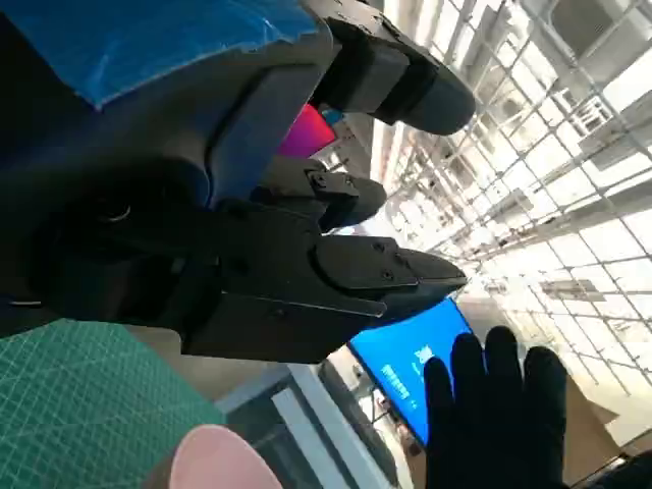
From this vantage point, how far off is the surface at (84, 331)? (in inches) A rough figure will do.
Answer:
I'd say 16 inches.
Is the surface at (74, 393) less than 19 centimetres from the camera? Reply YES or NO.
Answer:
NO.
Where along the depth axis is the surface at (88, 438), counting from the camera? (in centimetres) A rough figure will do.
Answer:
32 centimetres or so.
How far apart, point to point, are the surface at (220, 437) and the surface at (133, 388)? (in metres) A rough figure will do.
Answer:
Just about 0.16 metres.
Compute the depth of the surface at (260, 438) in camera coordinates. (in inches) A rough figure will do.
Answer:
It's 47 inches away.
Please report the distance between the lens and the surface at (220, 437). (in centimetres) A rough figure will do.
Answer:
About 31 centimetres.
